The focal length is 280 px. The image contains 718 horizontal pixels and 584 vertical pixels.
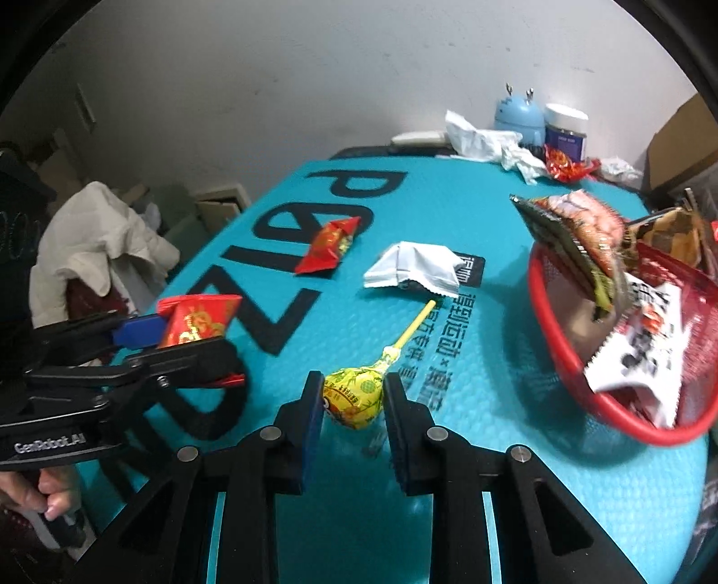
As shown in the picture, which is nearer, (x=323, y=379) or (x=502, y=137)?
(x=323, y=379)

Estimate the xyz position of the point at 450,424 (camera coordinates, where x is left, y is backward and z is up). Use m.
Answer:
(-0.054, -0.145, -0.077)

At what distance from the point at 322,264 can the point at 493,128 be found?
1.306 feet

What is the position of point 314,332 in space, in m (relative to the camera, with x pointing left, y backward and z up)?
(0.034, -0.215, -0.031)

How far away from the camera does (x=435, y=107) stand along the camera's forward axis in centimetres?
41.0

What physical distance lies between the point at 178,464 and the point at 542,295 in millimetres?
170

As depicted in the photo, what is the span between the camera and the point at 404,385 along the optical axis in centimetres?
17.0

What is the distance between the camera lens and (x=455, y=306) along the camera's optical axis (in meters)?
0.20

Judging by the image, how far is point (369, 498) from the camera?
0.408 feet

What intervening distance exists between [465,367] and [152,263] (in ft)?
2.38

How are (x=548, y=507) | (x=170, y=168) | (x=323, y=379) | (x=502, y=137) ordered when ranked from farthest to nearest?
(x=170, y=168)
(x=502, y=137)
(x=323, y=379)
(x=548, y=507)

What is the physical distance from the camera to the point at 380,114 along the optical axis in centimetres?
46.8

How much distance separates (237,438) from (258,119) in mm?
719

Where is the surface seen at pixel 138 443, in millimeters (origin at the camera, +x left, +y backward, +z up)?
(204, -167, -136)

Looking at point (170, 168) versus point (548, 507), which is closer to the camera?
point (548, 507)

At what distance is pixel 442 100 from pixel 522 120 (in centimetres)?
15.8

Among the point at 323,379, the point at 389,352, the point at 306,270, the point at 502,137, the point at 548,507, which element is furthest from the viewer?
the point at 502,137

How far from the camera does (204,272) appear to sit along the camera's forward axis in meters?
0.31

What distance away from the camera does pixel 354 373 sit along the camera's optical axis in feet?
0.37

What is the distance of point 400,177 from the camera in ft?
1.20

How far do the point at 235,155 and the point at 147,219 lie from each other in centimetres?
52.8

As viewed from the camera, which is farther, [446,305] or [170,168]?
[170,168]

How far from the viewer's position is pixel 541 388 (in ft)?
0.47
